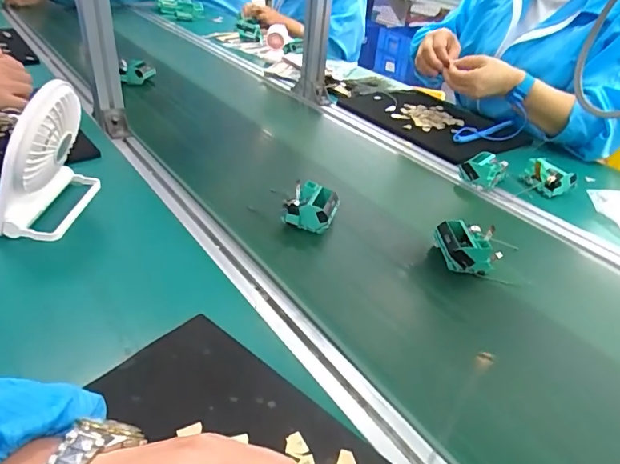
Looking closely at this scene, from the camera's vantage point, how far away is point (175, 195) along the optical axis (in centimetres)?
64.1

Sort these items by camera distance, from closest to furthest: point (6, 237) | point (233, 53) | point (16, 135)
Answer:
point (16, 135)
point (6, 237)
point (233, 53)

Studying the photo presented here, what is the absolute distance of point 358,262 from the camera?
53.3cm

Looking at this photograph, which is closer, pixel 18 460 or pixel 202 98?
pixel 18 460

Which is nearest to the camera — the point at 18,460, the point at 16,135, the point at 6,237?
the point at 18,460

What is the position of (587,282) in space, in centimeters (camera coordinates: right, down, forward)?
(36.1, 6.6, 60.1)

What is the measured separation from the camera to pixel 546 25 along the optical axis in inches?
36.00

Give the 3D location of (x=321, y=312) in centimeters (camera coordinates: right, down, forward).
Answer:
(1.2, 8.2, 47.3)

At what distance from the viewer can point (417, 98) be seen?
1.056m

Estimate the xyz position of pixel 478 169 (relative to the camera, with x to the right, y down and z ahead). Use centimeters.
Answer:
(26.8, -10.0, 73.5)

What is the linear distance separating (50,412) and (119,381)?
12.6cm

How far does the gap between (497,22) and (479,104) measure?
7.34 inches

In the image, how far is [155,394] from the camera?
378mm

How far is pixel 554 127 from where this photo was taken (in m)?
0.895

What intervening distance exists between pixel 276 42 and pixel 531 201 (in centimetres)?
88.8

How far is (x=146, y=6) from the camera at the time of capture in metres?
1.865

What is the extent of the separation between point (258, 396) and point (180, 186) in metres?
0.387

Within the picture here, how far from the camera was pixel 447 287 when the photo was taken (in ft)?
1.832

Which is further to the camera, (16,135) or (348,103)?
(348,103)

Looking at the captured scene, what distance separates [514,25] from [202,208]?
78.6 cm

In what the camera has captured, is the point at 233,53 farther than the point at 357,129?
Yes

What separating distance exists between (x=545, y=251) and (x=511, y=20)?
593 millimetres

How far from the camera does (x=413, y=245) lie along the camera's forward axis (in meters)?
0.676
